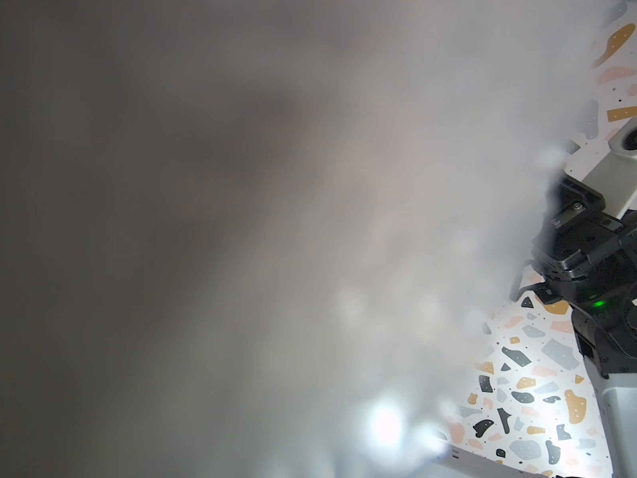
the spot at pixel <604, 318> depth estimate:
30.0 centimetres
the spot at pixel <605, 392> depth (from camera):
30.8 centimetres
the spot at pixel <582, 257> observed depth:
25.4 centimetres
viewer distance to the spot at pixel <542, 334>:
62.7 centimetres
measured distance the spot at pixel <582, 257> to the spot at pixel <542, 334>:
49.6 centimetres
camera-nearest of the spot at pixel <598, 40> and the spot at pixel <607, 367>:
the spot at pixel <607, 367>
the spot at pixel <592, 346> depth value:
31.1 centimetres
